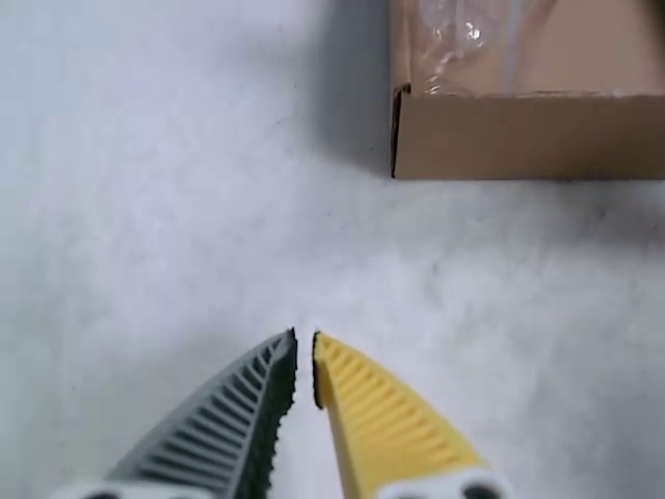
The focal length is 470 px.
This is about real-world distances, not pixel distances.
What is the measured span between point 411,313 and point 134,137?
0.14 meters

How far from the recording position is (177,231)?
0.606ft

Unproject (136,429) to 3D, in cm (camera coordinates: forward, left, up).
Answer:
(16.2, 6.8, -6.1)

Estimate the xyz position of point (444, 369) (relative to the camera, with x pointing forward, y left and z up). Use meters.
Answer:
(0.157, -0.037, -0.040)

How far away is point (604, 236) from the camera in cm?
16.7

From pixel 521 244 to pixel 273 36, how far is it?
0.14 metres

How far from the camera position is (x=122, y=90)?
0.21 m

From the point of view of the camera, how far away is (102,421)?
0.16 m

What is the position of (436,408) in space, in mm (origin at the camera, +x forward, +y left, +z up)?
(153, -33, -51)

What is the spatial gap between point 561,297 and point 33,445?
188mm

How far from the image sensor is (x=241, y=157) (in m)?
0.19

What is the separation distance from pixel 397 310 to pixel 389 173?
0.06 m

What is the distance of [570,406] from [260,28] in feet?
0.66

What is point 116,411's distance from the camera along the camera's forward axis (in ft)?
0.53

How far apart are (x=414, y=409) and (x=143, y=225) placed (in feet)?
0.44

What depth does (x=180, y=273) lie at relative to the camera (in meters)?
0.18

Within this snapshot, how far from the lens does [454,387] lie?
154mm

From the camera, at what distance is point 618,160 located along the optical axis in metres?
0.17
